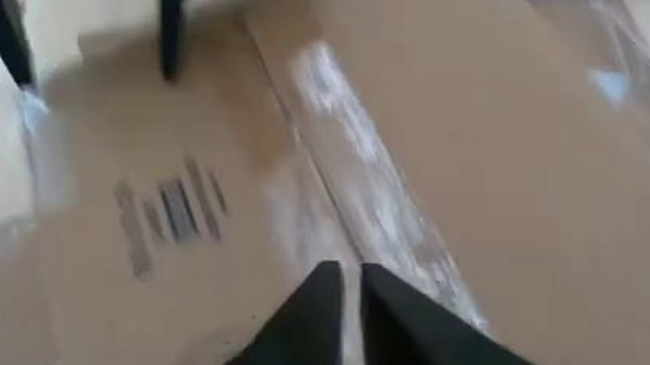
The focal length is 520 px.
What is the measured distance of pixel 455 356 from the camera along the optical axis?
66mm

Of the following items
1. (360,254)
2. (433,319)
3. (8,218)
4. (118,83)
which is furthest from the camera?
(8,218)

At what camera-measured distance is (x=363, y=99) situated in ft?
0.636

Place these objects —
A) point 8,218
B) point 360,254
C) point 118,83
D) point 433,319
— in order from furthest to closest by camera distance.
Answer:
point 8,218
point 118,83
point 360,254
point 433,319

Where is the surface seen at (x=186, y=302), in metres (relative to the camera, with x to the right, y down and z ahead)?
(-0.046, 0.040, 0.168)

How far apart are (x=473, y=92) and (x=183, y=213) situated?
4.48 inches

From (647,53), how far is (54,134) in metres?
0.313

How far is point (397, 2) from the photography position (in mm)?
214

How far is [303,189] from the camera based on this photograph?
180mm

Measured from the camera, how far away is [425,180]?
0.176 meters

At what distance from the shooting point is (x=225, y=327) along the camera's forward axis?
0.162 m

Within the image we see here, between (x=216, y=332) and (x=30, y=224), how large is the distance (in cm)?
18.6

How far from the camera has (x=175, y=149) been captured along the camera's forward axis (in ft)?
0.646

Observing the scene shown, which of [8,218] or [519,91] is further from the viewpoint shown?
[8,218]

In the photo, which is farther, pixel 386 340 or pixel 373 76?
pixel 373 76

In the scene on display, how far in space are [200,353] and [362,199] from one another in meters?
0.073

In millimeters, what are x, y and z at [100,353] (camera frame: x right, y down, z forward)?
(-74, 56, 163)

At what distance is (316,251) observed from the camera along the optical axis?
0.169 metres

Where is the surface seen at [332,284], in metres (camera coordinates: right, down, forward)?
(0.001, 0.018, 0.090)

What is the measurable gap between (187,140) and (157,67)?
0.043 meters

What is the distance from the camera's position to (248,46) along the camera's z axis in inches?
8.46

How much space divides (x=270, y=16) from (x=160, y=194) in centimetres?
9.0

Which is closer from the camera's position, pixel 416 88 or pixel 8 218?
pixel 416 88
